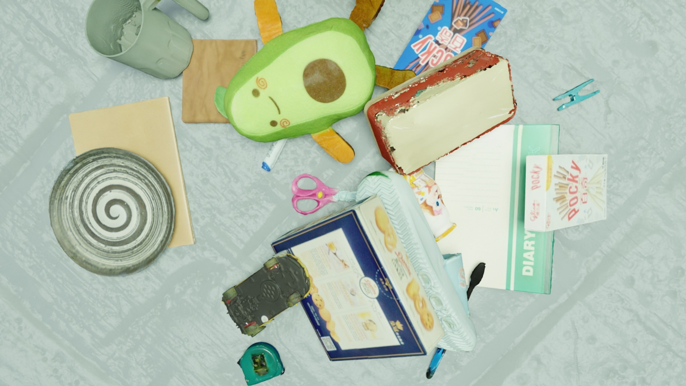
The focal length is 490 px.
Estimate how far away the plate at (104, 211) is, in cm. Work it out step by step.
Opposite edges: (111, 147), (111, 275)
Actual size ≈ 17.7 cm
Apparent size = 275 - 147 = 128 px
Depth = focal length · actual size / apparent size = 490 · 17.7 / 128 = 67.8 cm
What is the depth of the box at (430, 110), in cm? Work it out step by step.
Opposite edges: (376, 142), (511, 72)
Actual size ≈ 17.9 cm
Apparent size = √((511 - 376)² + (142 - 72)²) = 152 px
Depth = focal length · actual size / apparent size = 490 · 17.9 / 152 = 57.7 cm
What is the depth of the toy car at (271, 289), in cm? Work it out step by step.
Opposite edges: (231, 319), (304, 267)
Actual size ≈ 11.7 cm
Apparent size = √((304 - 231)² + (319 - 267)²) = 90 px
Depth = focal length · actual size / apparent size = 490 · 11.7 / 90 = 63.7 cm
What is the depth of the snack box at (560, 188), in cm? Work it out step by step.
Opposite edges: (525, 192), (606, 192)
Actual size ≈ 9.7 cm
Apparent size = 606 - 525 = 81 px
Depth = focal length · actual size / apparent size = 490 · 9.7 / 81 = 58.7 cm
